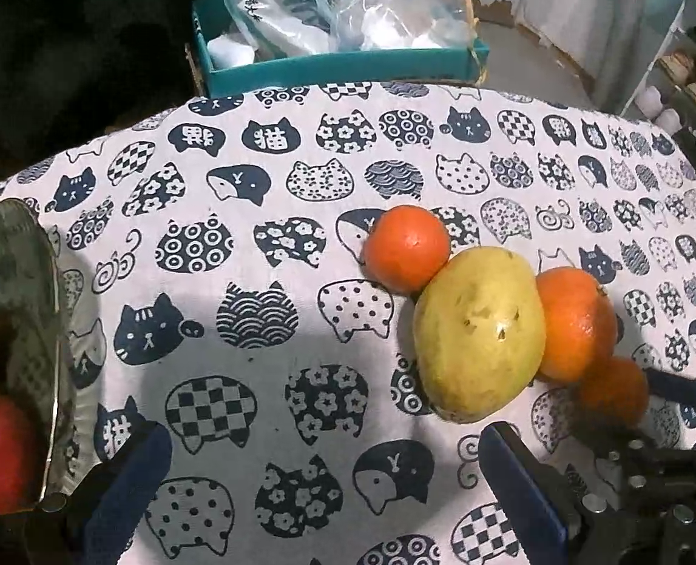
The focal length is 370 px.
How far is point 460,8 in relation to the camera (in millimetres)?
344

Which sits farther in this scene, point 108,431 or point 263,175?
point 263,175

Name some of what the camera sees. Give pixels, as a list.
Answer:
- grey dish (4, 247)

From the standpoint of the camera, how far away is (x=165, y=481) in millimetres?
127

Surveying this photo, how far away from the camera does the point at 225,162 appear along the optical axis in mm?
220

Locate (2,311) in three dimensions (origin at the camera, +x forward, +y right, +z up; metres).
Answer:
(0.174, -0.238, -0.013)

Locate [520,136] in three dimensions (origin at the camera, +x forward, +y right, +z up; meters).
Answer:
(0.277, 0.148, 0.127)

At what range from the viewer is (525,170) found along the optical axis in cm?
26.7

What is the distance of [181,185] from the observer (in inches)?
7.70

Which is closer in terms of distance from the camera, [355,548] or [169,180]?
[355,548]

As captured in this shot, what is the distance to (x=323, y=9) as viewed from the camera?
36.4 centimetres

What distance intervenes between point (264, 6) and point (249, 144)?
273mm

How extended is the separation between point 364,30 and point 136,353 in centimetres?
42.7

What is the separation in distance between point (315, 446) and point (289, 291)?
0.078 metres

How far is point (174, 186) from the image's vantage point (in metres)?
0.194

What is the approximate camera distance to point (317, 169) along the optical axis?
23.3 cm

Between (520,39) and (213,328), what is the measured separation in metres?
1.815

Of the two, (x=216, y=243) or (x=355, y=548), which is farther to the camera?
(x=216, y=243)
